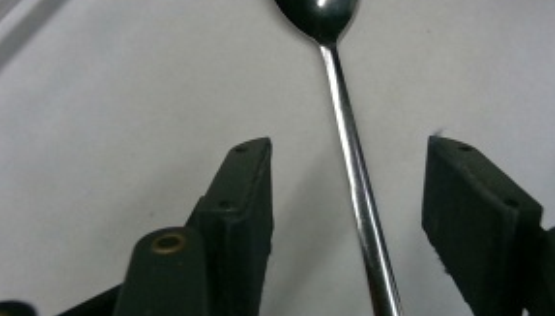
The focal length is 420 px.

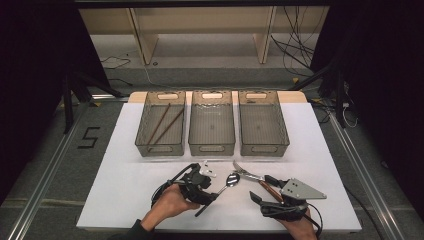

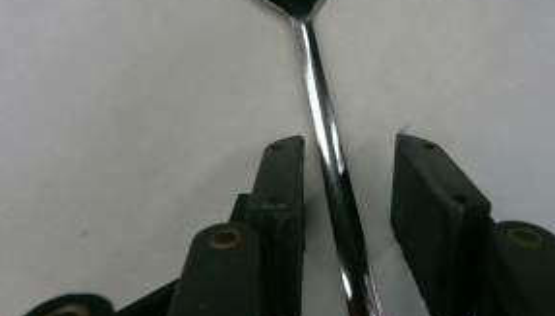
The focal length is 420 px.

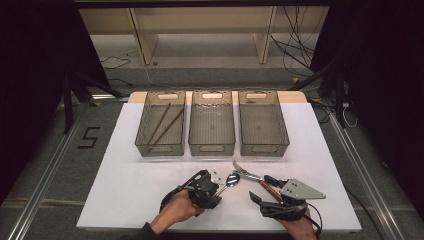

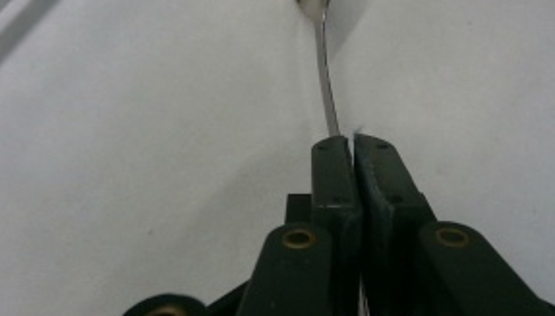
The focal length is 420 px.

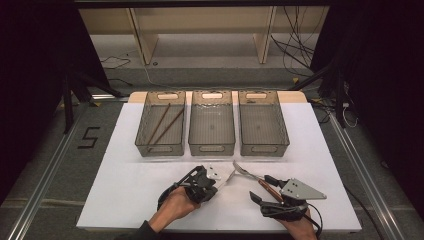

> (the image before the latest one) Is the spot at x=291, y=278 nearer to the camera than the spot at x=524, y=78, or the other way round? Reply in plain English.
The spot at x=291, y=278 is in front.
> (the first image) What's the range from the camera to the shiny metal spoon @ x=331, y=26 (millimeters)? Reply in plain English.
The shiny metal spoon @ x=331, y=26 sits about 146 mm away.
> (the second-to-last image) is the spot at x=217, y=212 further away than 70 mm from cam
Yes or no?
Yes.
